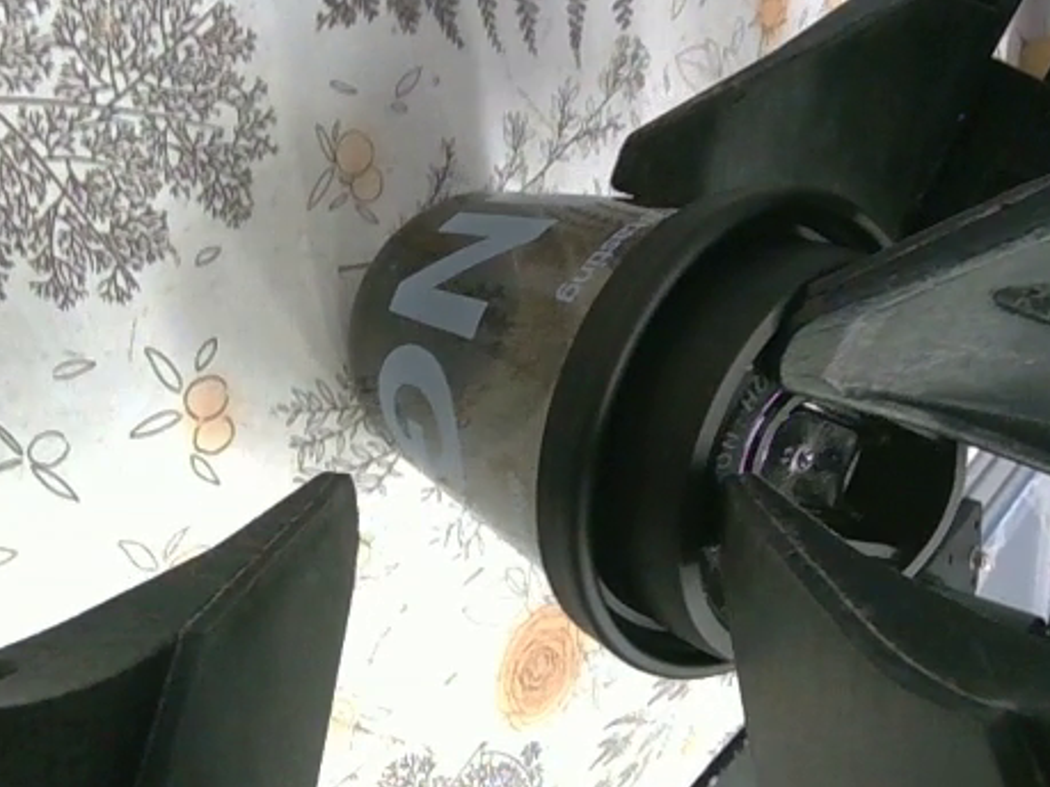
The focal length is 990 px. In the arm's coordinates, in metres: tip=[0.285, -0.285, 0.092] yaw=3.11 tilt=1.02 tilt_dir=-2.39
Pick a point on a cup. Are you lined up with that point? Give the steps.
Cup: pixel (483, 371)
Spot straight below the gripper: (539, 481)
Offset right in the picture ≈ 0.010 m (as if seen from straight overhead; perspective puts the point's pixel left of the landing spot)
Offset up in the picture ≈ 0.012 m
Picture right, in the arm's axes = (cos(yaw), sin(yaw)) = (cos(3.11), sin(3.11)) = (-1.000, 0.032)
Picture up, in the arm's axes = (-sin(yaw), cos(yaw)) = (-0.032, -1.000)
Move = offset right × picture right + offset up × picture up = 0.010 × (-1.000, 0.032) + 0.012 × (-0.032, -1.000) = (-0.010, -0.012) m
Goal = tip + move = (0.285, -0.285) + (-0.010, -0.012) = (0.275, -0.297) m
Distance to move = √((-0.010)² + (-0.012)²) = 0.016 m
Lined up (within 0.02 m)? 0.016 < 0.02, so yes
